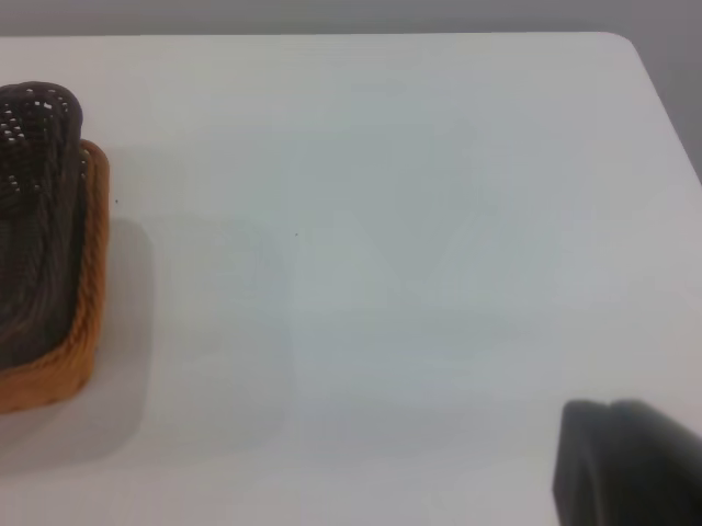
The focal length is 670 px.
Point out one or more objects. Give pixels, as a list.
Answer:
- brown basket (83,275)
- black basket (34,208)

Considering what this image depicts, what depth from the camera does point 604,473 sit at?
99 mm

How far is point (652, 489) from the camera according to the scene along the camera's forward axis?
0.307 feet

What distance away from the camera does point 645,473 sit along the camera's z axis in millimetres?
97
